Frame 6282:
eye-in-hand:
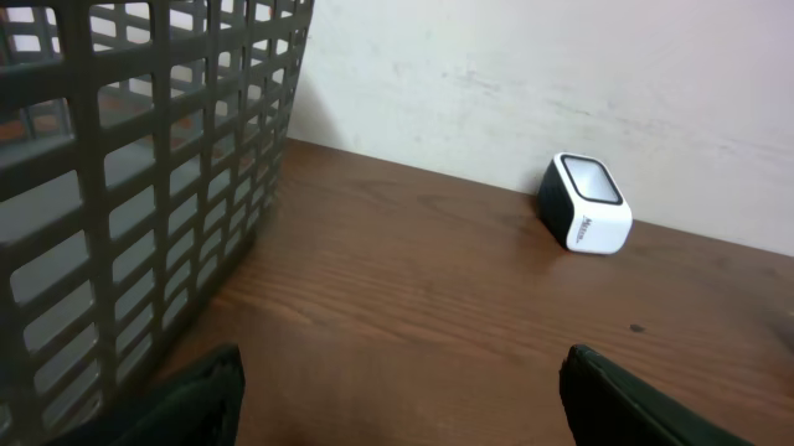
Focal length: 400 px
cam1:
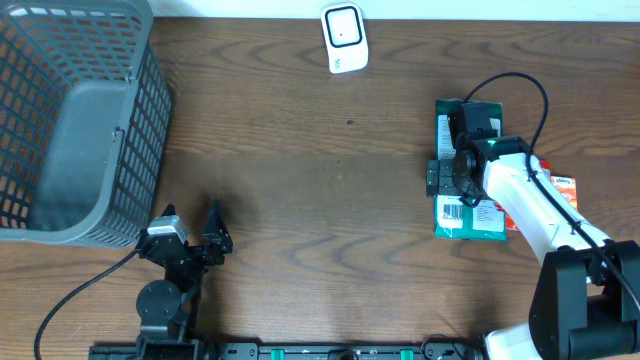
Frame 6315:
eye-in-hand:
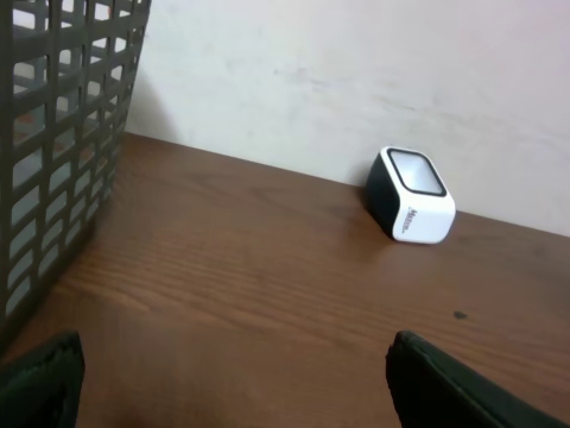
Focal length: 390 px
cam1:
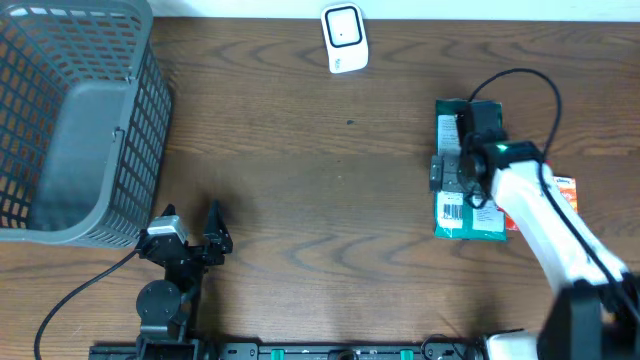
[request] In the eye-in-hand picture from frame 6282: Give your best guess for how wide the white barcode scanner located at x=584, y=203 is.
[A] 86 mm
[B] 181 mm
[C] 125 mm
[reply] C
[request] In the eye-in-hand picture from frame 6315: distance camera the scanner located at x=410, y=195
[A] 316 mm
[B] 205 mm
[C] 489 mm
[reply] C
